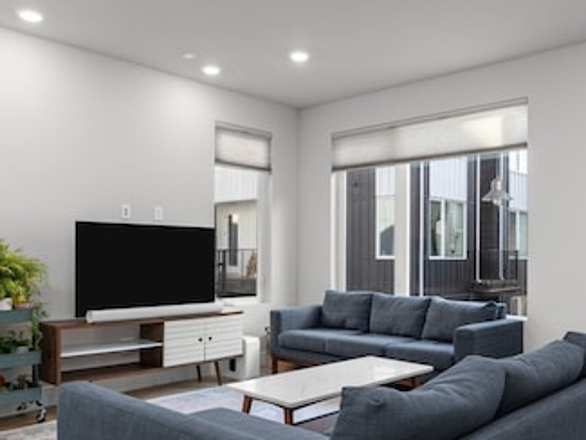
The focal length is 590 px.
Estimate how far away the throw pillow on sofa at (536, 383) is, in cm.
196.8
